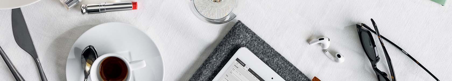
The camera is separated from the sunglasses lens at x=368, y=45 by 71.8 centimeters.
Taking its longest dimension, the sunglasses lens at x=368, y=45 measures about 4.8 centimeters.
